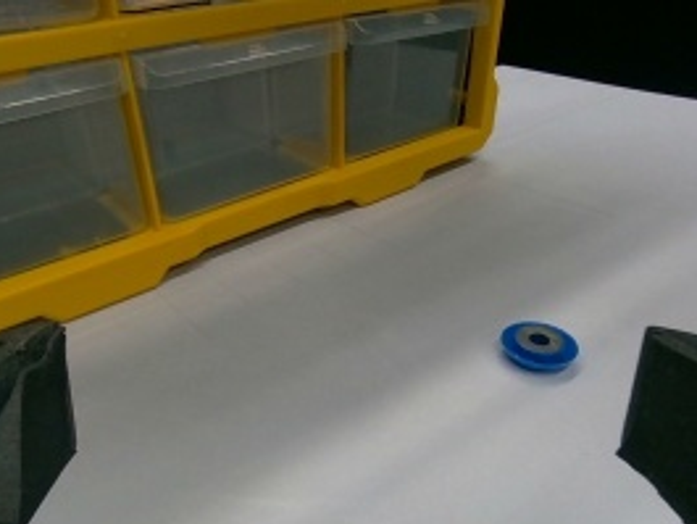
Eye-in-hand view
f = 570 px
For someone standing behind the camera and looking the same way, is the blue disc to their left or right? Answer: right
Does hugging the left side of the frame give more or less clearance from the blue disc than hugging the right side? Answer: more
